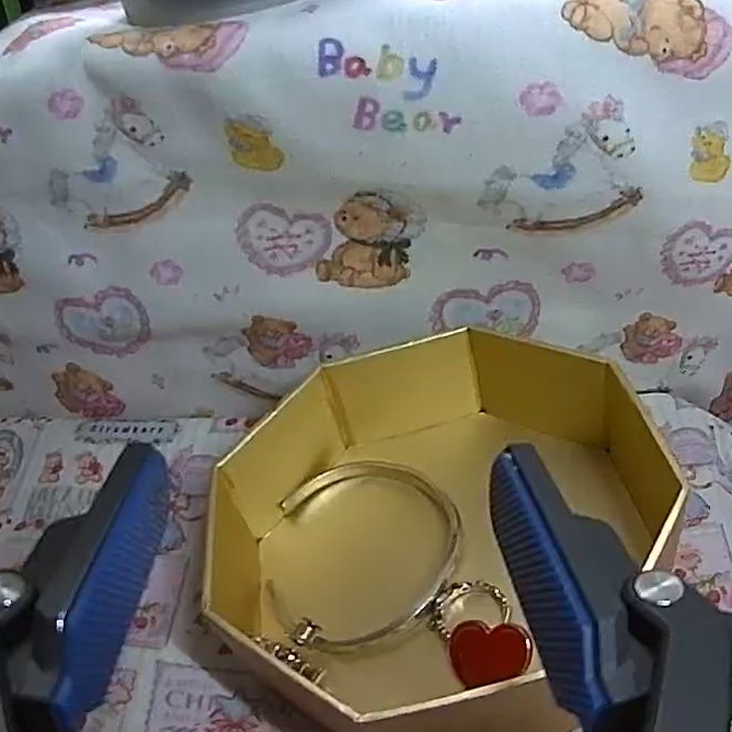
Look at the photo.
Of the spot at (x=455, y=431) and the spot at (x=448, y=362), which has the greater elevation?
spot at (x=448, y=362)
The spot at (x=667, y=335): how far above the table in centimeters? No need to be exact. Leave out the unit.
2
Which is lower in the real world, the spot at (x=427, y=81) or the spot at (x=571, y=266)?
spot at (x=571, y=266)
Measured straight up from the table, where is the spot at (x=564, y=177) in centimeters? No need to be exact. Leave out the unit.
9
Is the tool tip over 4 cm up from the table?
yes
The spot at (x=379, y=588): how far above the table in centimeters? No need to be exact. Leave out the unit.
0
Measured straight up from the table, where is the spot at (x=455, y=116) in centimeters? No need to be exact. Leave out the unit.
11
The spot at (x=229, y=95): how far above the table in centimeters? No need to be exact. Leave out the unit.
12
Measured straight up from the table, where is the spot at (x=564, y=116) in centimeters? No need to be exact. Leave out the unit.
11
